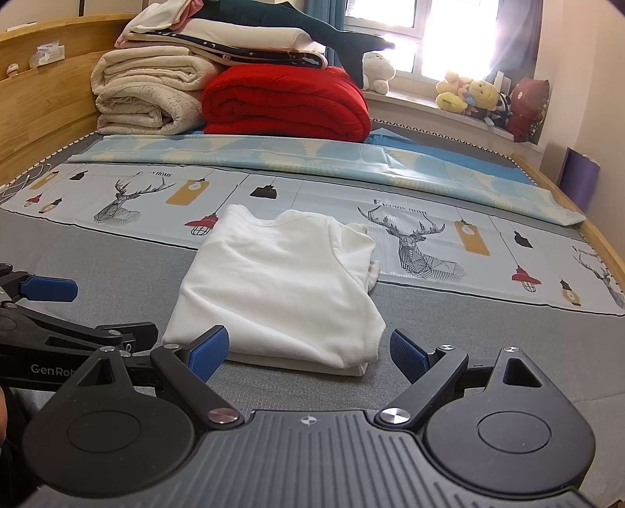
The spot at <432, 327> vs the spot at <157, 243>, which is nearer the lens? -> The spot at <432, 327>.
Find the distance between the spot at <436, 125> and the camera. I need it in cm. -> 123.7 cm.
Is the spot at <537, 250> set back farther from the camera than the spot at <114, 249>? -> Yep.
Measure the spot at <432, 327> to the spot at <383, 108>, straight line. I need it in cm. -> 124.2 cm.
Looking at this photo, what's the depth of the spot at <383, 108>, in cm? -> 125.7 cm.
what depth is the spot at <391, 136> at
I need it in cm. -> 102.0 cm.
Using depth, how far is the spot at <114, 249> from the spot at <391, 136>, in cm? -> 99.3 cm.
